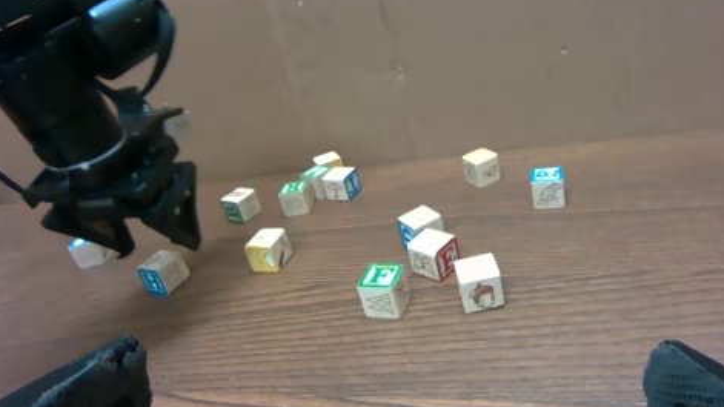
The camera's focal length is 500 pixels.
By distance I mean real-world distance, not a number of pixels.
The spot at [549, 92] lies at a distance from the spot at [53, 315] of about 58.0 centimetres.
The spot at [108, 255] lies at a distance from the spot at [561, 99] of about 56.3 centimetres.
The spot at [214, 115] lies at a distance from the spot at [343, 143] of about 19.3 centimetres.
The distance from the camera to the spot at [53, 315] is 52.9 centimetres.
Along the camera's viewing axis, the spot at [108, 255] is 61.3 centimetres out.
The camera is separated from the spot at [343, 143] by 67.8 centimetres.
The spot at [332, 205] lies at roughly 59.5 centimetres from the camera.
